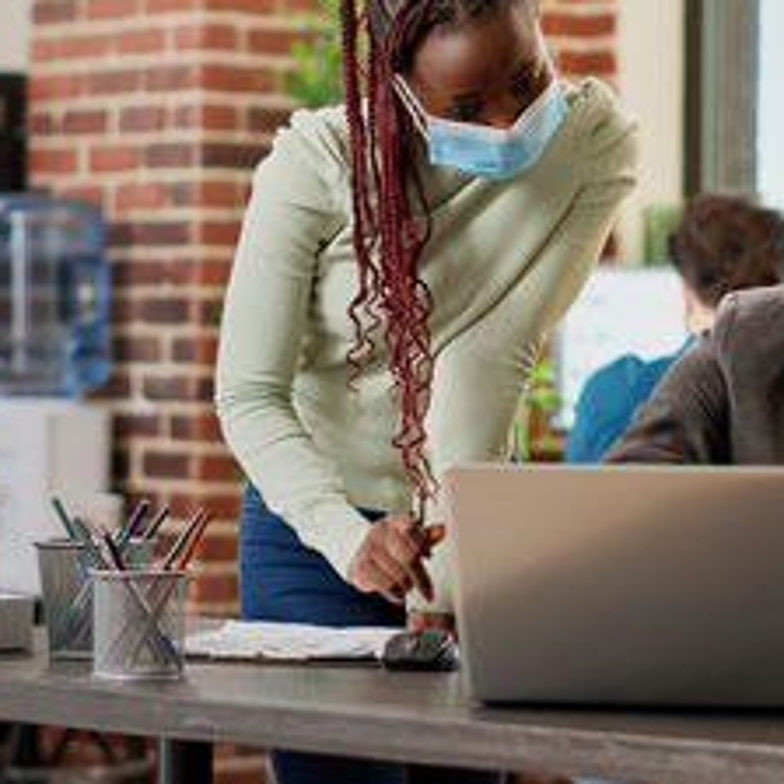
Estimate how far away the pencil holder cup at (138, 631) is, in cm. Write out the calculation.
Endpoints: (137, 569), (137, 680)
Actual size: about 9.3 cm
Apparent size = 680 - 569 = 111 px
Focal length: about 2640 px
Distance = focal length * actual size / apparent size = 2640 * 9.3 / 111 = 221.2 cm
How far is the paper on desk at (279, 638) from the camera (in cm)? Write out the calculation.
Endpoints: (185, 638), (386, 644)
Actual size: about 18.4 cm
Apparent size = sqrt((386 - 185)^2 + (644 - 638)^2) = 201 px
Distance = focal length * actual size / apparent size = 2640 * 18.4 / 201 = 241.7 cm
